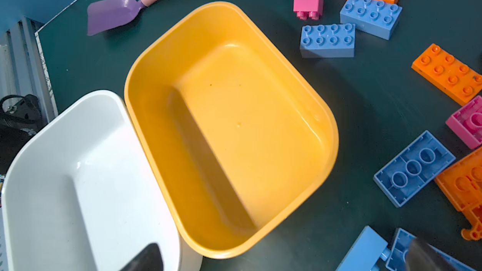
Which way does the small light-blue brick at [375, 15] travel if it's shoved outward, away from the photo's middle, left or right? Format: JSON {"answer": "right"}
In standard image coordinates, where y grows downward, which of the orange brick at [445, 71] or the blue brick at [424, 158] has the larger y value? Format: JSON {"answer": "the blue brick"}
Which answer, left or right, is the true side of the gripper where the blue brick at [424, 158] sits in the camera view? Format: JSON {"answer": "right"}
